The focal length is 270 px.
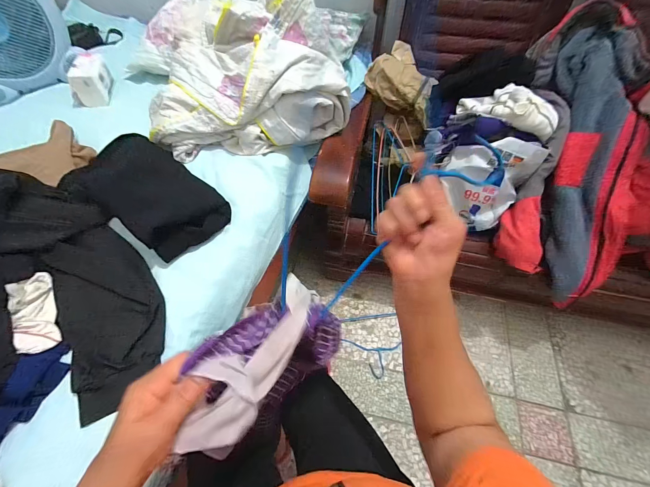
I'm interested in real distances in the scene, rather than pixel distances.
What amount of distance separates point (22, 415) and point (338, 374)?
74.6 centimetres

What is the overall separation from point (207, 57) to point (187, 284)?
1.754ft

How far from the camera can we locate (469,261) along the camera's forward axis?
83.7cm

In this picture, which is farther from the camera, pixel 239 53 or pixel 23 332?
pixel 239 53

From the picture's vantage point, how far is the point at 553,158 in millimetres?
700

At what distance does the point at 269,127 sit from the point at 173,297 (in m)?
0.430

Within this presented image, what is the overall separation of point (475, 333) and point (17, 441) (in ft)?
3.799

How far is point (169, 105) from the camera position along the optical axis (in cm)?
64.3

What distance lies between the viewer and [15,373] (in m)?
0.402

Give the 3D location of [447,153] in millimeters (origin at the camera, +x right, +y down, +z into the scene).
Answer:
(331, -242, 738)

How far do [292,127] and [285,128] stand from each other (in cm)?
1.6

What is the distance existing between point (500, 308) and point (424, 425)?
0.881m

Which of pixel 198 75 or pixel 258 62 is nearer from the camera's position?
pixel 258 62

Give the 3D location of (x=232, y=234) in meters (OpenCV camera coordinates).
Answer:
(-0.191, -0.018, 0.566)

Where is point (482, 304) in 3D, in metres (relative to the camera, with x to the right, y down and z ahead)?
(0.596, 0.231, 1.035)

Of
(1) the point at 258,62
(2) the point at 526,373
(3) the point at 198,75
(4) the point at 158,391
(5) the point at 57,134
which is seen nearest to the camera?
(4) the point at 158,391

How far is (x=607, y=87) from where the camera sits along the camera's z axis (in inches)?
26.03

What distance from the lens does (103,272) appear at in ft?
1.653

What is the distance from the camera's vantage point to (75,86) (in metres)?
0.790

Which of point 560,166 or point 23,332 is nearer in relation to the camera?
point 23,332

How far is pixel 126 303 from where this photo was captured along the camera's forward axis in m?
0.479

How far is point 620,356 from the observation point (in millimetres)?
931

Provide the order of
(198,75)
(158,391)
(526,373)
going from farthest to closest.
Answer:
(526,373) > (198,75) > (158,391)
